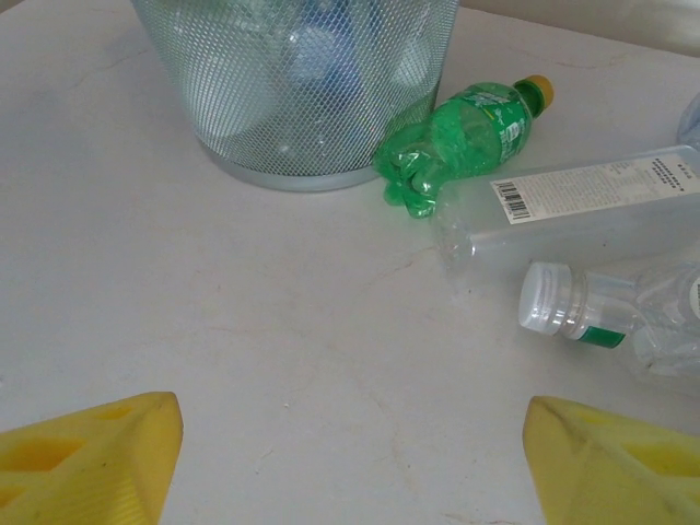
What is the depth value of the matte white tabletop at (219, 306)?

27.7 cm

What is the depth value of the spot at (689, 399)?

23.9 cm

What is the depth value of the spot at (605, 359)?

25.3 cm

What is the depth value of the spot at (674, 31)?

44.3 cm

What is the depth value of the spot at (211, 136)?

31.4 cm

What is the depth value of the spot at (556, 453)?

8.2 cm

